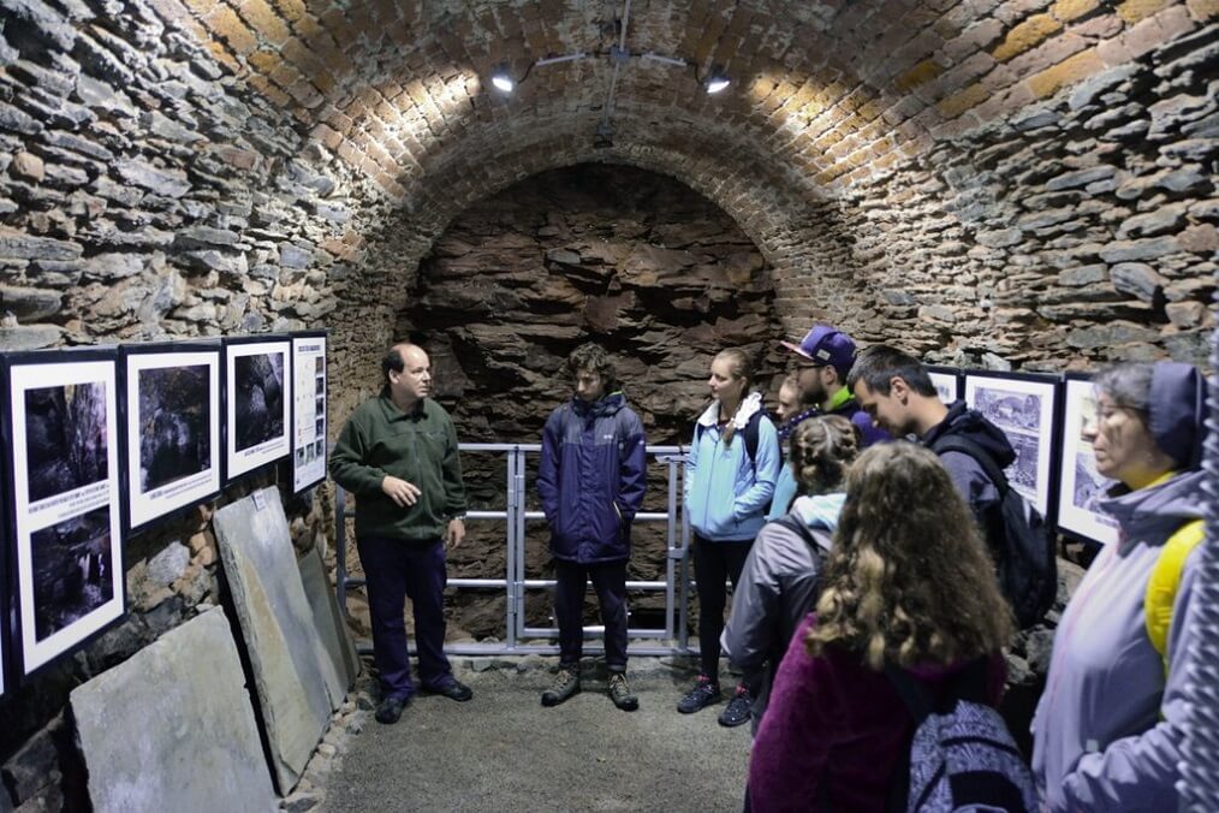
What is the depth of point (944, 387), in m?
4.168
